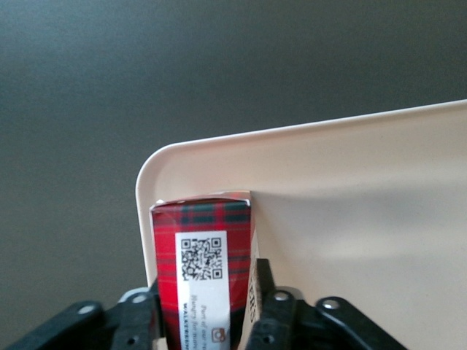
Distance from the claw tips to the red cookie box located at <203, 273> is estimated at 0.06 m.
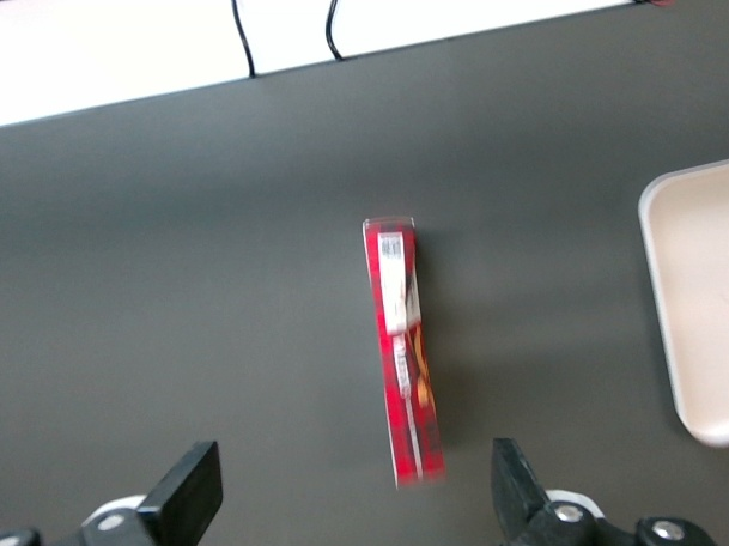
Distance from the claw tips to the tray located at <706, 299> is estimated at 0.44 m.
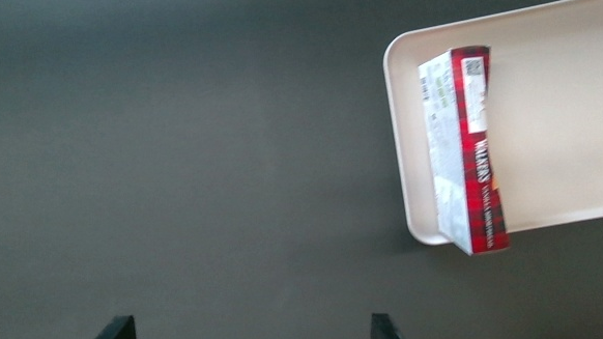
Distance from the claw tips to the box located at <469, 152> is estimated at 0.32 m.
